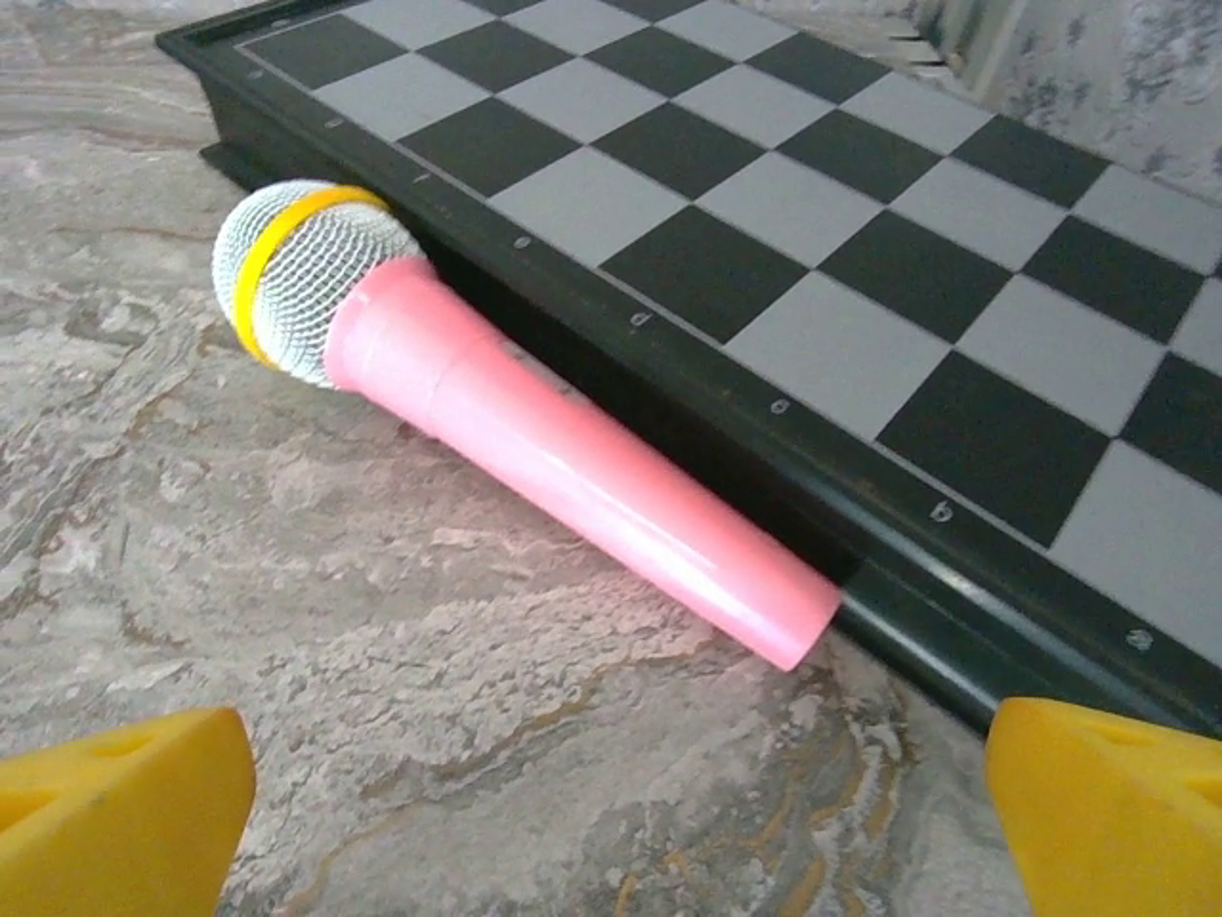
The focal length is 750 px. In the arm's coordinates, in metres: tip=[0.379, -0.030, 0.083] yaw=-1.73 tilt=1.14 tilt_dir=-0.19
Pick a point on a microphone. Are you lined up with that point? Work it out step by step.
Microphone: pixel (537, 430)
Spot straight below the gripper: (601, 858)
Gap right in the image ≈ -0.016 m
Gap up in the image ≈ 0.080 m
Image right, in the arm's axes = (cos(yaw), sin(yaw)) = (cos(-1.73), sin(-1.73)) = (-0.159, -0.987)
Image up, in the arm's axes = (-sin(yaw), cos(yaw)) = (0.987, -0.159)
Move = gap right × image right + gap up × image up = -0.016 × (-0.159, -0.987) + 0.080 × (0.987, -0.159) = (0.082, 0.003) m
Goal = tip + move = (0.379, -0.030) + (0.082, 0.003) = (0.461, -0.027) m
Distance to move = √(0.082² + 0.003²) = 0.082 m
Lined up (within 0.02 m)? 0.082 ≥ 0.02, so no
